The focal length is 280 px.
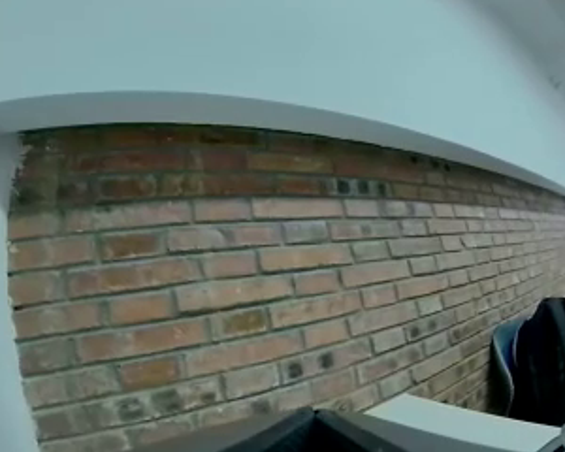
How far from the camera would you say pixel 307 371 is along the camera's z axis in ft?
1.811

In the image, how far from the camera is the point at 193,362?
1.564ft

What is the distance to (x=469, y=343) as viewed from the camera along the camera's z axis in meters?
0.783

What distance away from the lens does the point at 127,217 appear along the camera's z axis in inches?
20.41

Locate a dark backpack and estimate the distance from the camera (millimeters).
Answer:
[556,353], 574 millimeters

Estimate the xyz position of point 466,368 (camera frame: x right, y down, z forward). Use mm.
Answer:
(604, 451, 744)

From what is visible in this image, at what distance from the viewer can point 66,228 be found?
471 mm

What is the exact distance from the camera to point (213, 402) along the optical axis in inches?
18.26

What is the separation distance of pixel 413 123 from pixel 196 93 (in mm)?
540

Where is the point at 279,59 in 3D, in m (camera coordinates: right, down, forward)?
(-0.010, -0.358, 0.583)

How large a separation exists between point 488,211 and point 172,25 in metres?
1.253

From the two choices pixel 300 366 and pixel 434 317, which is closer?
pixel 300 366

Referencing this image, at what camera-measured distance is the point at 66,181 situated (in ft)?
1.623

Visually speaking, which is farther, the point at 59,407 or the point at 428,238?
the point at 428,238

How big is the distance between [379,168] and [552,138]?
1.656 m

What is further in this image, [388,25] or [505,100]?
[505,100]

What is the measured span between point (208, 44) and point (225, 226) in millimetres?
367

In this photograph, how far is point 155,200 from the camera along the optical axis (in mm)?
549
